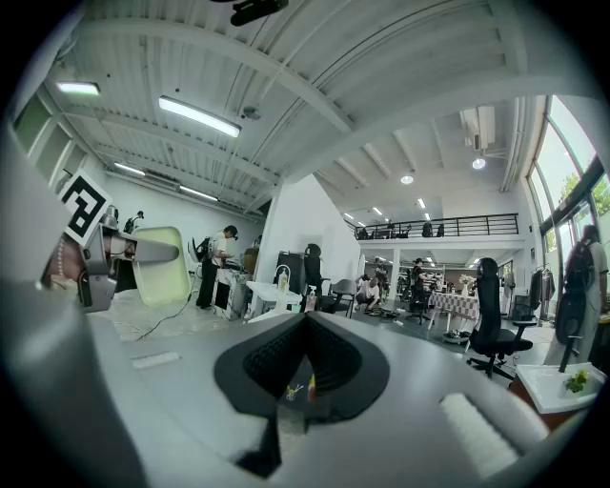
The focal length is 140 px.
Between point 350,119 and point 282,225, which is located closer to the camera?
point 350,119

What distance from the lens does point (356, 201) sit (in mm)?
7512

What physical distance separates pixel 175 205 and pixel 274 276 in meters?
4.192

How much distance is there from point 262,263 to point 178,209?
386.0 centimetres

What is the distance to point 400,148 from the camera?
4.512 metres

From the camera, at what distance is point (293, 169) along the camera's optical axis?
230.0cm

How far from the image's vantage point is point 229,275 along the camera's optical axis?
2113 mm

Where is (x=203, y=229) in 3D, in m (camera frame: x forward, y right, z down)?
(4.115, -3.429, -0.404)

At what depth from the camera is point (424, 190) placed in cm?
510.4

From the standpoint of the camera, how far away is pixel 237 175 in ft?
9.937

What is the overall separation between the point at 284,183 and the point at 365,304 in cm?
337.2

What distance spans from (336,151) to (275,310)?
185.4 cm

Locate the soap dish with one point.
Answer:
[161, 267]

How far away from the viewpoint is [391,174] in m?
6.205

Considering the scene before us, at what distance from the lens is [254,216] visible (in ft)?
15.874

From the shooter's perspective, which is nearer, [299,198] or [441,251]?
[299,198]

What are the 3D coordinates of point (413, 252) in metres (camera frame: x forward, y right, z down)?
(5.546, 4.679, 0.471)

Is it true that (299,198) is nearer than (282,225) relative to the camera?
No
